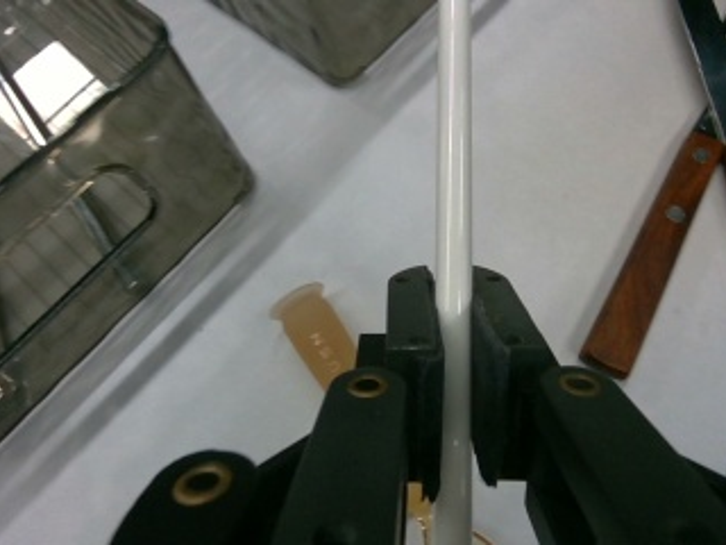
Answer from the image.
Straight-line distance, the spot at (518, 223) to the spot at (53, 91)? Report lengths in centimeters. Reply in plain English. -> The spot at (518, 223) and the spot at (53, 91) are 21.4 centimeters apart.
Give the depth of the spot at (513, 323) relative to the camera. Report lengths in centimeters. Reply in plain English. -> Looking through the camera, the spot at (513, 323) is about 8.1 centimeters away.
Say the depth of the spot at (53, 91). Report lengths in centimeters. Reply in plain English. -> The spot at (53, 91) is at a depth of 23.3 centimeters.
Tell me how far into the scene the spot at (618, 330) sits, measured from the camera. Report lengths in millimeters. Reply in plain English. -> Looking through the camera, the spot at (618, 330) is about 153 millimeters away.
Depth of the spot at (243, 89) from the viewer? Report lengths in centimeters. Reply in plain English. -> The distance from the camera to the spot at (243, 89) is 22.1 centimeters.
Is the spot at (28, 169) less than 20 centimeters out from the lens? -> yep
